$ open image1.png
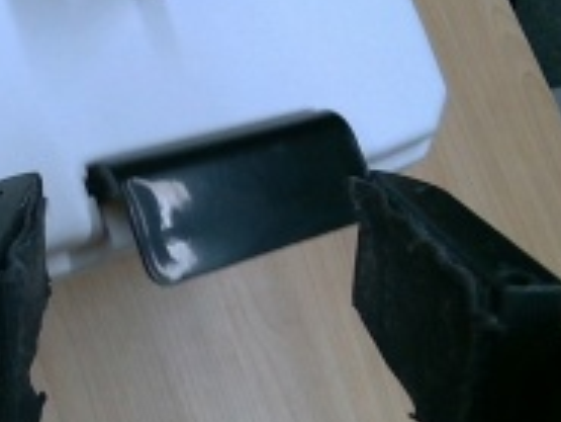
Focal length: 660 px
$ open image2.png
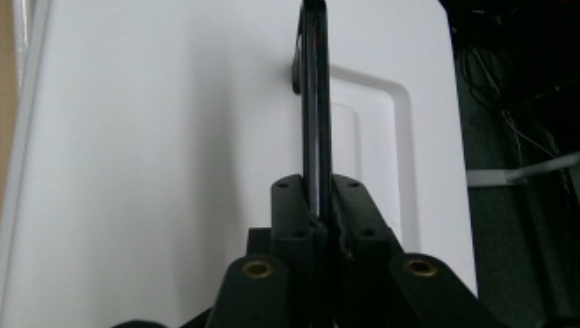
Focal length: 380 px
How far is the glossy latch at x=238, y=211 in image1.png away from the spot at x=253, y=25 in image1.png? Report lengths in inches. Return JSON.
{"answer_in": 3.3}

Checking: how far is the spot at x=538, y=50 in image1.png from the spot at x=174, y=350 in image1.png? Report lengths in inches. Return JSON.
{"answer_in": 51.8}

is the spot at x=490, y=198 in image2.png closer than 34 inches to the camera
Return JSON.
{"answer": false}

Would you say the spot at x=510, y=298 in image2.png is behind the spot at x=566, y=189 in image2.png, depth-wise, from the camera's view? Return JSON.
{"answer": false}

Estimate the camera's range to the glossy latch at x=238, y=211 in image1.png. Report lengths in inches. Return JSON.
{"answer_in": 6.5}

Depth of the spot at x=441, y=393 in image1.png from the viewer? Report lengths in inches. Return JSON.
{"answer_in": 3.3}

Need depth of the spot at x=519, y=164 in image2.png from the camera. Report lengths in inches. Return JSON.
{"answer_in": 64.4}

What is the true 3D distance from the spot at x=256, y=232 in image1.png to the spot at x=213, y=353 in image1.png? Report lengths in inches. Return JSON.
{"answer_in": 6.3}

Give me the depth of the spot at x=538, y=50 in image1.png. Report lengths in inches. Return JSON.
{"answer_in": 56.4}

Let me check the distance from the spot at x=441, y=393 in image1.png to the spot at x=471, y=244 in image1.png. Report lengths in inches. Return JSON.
{"answer_in": 0.7}

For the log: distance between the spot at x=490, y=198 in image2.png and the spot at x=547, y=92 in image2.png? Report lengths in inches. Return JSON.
{"answer_in": 18.6}

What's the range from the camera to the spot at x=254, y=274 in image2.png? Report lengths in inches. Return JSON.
{"answer_in": 2.8}

